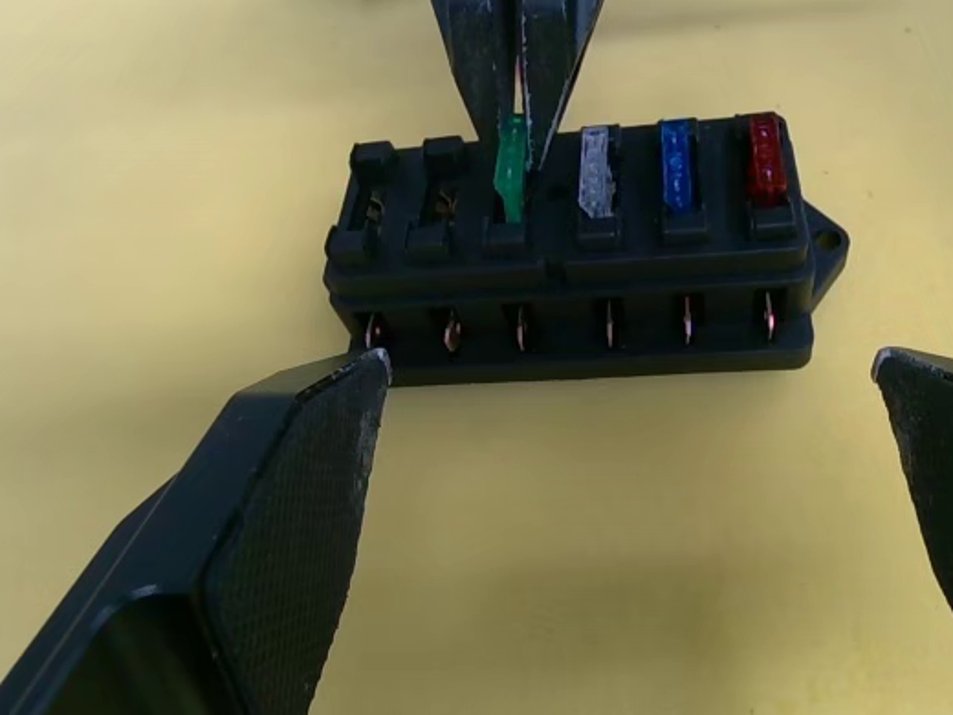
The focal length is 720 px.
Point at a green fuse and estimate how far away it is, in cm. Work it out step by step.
Position in the image: (512, 154)
Opposite edges: (507, 220), (512, 116)
Apparent size = √((512 - 507)² + (220 - 116)²) = 104 px
True size ≈ 1.9 cm
Distance from the camera = focal length · true size / apparent size = 720 · 1.9 / 104 = 13.2 cm
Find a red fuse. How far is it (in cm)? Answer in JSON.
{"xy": [768, 171], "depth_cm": 13.1}
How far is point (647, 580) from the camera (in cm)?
12.5
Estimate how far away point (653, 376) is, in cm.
14.8
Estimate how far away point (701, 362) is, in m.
0.143
